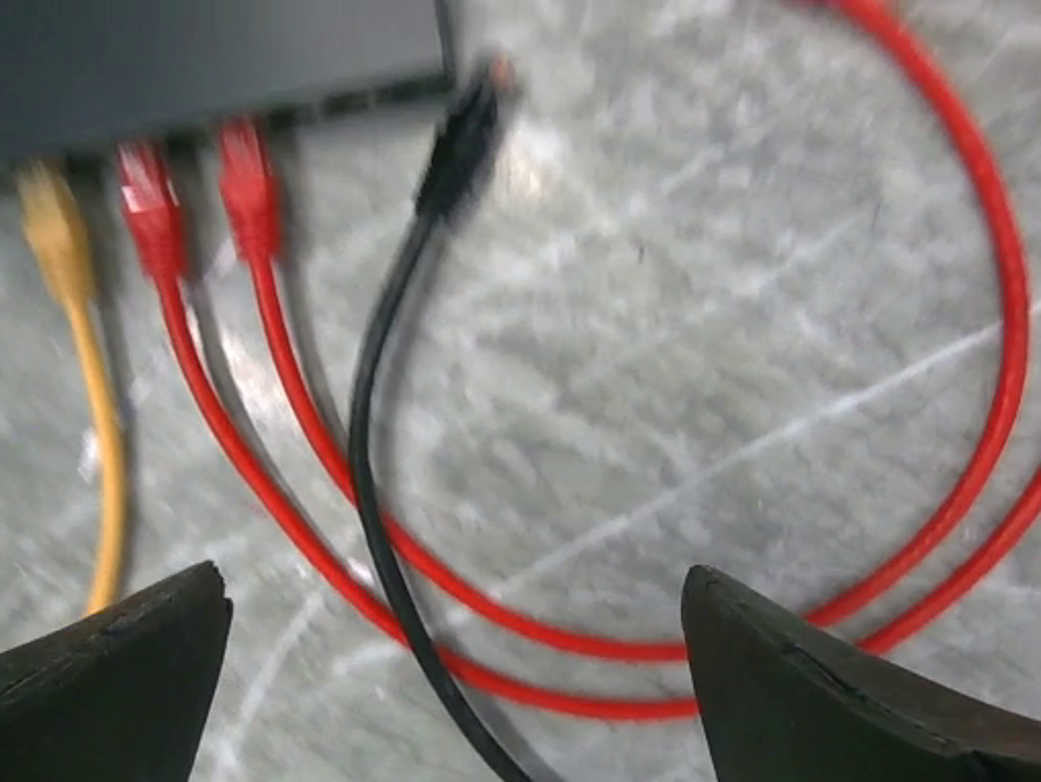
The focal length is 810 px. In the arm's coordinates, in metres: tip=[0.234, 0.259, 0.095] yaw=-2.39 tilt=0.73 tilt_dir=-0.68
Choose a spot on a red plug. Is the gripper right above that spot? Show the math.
Red plug: at (248, 185)
Where the gripper would land: (501, 506)
Offset right in the image ≈ -0.064 m
Offset up in the image ≈ 0.087 m
Image right, in the arm's axes = (cos(yaw), sin(yaw)) = (cos(-2.39), sin(-2.39)) = (-0.731, -0.683)
Image up, in the arm's axes = (-sin(yaw), cos(yaw)) = (0.683, -0.731)
Move = offset right * image right + offset up * image up = -0.064 * (-0.731, -0.683) + 0.087 * (0.683, -0.731) = (0.106, -0.020) m
Goal = tip + move = (0.234, 0.259) + (0.106, -0.020) = (0.340, 0.239) m
Distance to move = sqrt(0.106^2 + (-0.020)^2) = 0.108 m
Lined up (within 0.02 m)? 0.108 >= 0.02, so no
